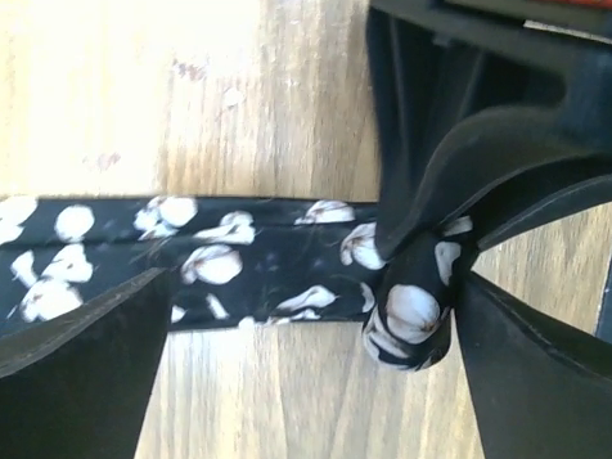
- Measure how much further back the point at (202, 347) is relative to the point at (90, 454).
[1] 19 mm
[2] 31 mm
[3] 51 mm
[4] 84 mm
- [4] 84 mm
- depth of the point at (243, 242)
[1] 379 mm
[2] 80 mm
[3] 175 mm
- [3] 175 mm
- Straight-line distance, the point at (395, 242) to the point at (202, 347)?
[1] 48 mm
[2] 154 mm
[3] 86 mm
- [3] 86 mm
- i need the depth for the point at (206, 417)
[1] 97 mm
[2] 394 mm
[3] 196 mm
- [3] 196 mm
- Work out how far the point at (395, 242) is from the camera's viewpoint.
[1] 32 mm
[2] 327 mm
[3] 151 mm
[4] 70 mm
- [3] 151 mm
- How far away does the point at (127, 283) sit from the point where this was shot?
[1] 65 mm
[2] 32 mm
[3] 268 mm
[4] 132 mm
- [4] 132 mm
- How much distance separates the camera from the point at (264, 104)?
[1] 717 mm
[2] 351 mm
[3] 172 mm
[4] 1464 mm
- [3] 172 mm
